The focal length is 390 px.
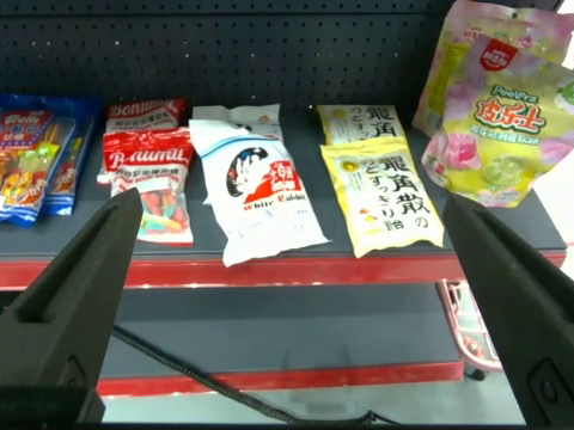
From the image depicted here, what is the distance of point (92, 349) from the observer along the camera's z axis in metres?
0.088

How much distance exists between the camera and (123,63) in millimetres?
576

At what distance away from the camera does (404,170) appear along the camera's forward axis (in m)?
0.569

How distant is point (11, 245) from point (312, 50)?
0.487 meters

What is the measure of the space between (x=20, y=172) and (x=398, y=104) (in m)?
0.580

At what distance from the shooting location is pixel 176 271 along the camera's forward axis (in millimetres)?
480

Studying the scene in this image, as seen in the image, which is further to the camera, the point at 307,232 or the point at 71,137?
the point at 71,137

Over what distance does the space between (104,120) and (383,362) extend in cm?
68.1

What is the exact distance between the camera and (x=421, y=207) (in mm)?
530

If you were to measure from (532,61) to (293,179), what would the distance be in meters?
0.318

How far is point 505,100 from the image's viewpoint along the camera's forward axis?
0.484m

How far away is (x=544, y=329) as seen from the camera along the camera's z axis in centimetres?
8.4

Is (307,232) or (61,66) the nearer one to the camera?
(307,232)

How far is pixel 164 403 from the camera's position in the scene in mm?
781

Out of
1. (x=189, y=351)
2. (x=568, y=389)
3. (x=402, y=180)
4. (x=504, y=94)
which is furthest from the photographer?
(x=189, y=351)

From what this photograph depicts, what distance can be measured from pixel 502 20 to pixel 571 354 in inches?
22.93

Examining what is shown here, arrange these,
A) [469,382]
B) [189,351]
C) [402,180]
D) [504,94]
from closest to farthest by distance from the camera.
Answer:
[504,94] → [402,180] → [189,351] → [469,382]

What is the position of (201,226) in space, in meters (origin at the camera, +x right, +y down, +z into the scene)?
(-0.112, 0.015, 0.509)

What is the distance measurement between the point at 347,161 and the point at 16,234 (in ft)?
1.480

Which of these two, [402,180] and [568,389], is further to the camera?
[402,180]

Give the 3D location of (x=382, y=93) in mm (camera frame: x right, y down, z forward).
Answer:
(154, -198, 653)

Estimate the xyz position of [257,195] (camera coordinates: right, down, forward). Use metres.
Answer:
(-0.038, -0.025, 0.497)

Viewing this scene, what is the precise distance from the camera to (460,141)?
1.757 ft
